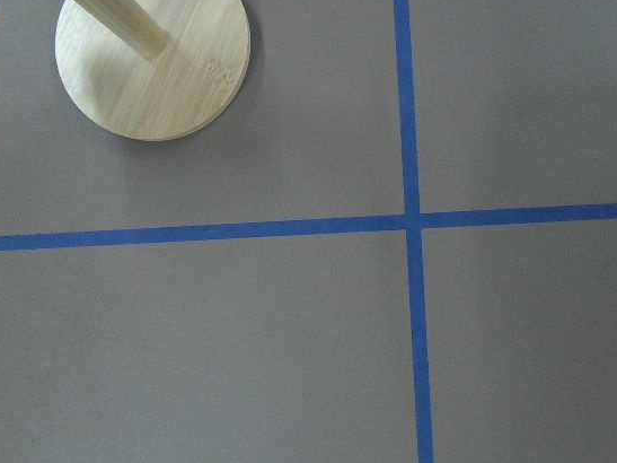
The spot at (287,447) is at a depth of 34.7 centimetres.
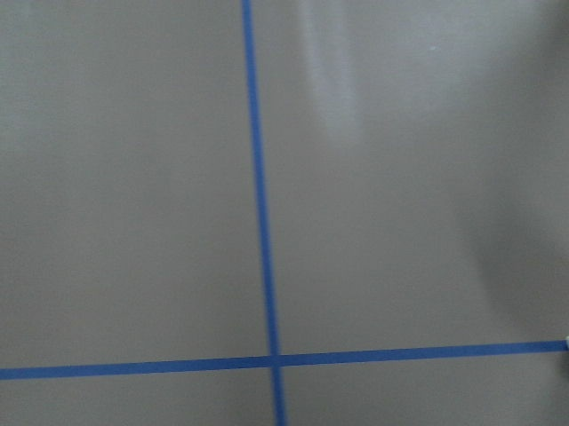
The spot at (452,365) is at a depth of 38.4 centimetres.
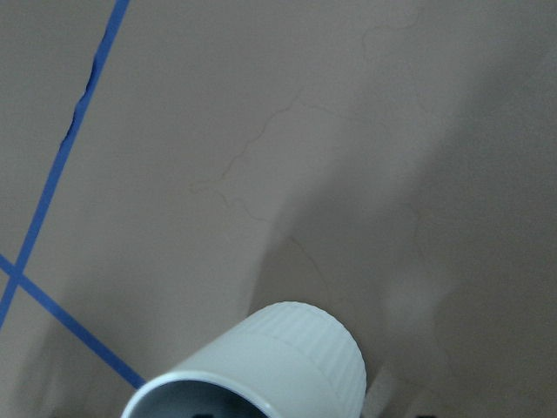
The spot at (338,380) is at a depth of 17.4 centimetres.
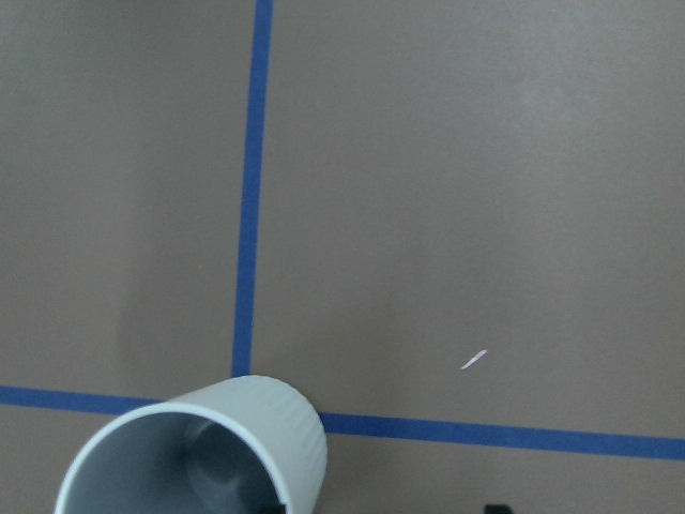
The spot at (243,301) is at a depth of 26.2 centimetres.
